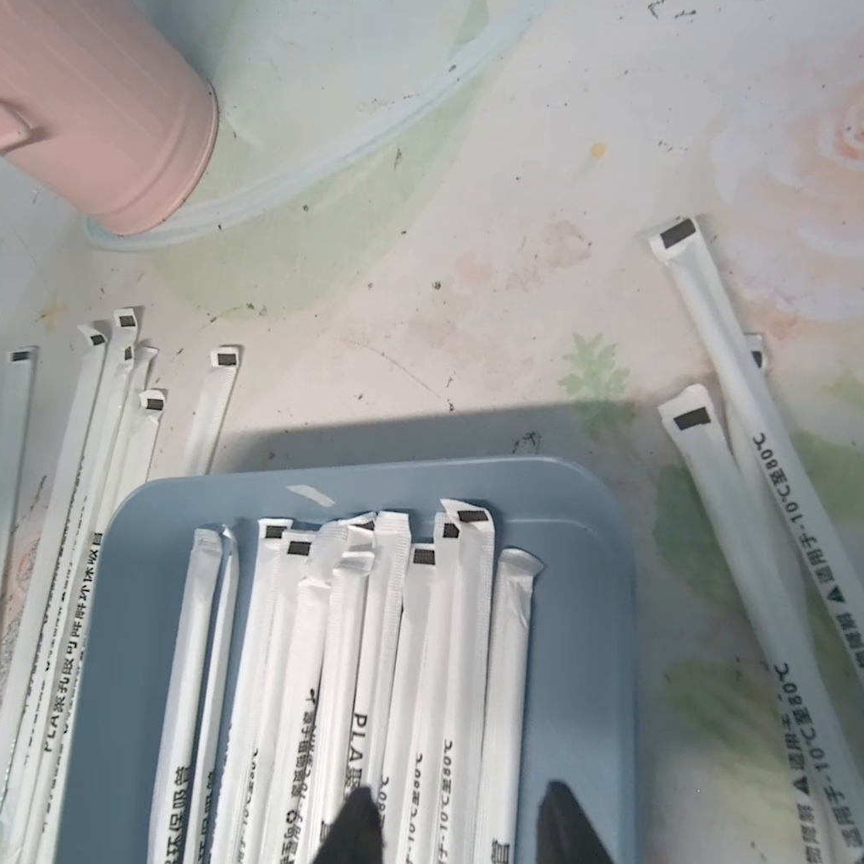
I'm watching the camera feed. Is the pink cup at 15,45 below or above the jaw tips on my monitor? above
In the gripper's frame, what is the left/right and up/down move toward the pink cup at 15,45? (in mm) left 167 mm, then up 130 mm
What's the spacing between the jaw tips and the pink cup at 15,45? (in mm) around 293 mm
